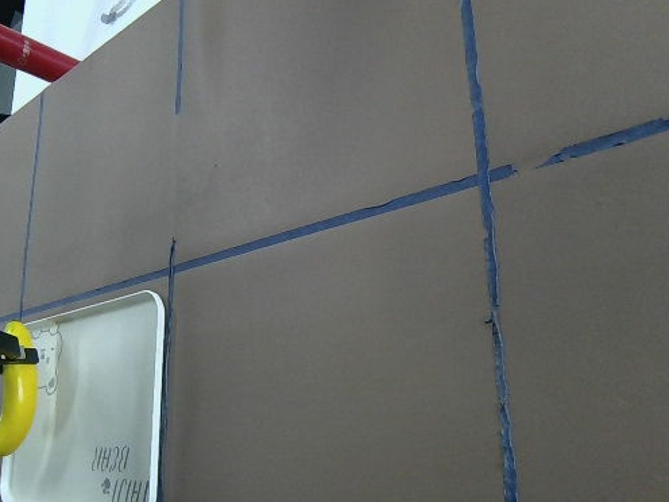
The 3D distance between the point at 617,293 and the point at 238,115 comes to 45cm.
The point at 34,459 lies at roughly 85cm from the camera.
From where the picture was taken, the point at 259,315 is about 62cm away.
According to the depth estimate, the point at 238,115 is 71cm from the camera.
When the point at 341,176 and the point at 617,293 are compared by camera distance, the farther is the point at 341,176.
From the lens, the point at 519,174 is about 47cm away.
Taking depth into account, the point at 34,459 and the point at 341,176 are 62cm apart.
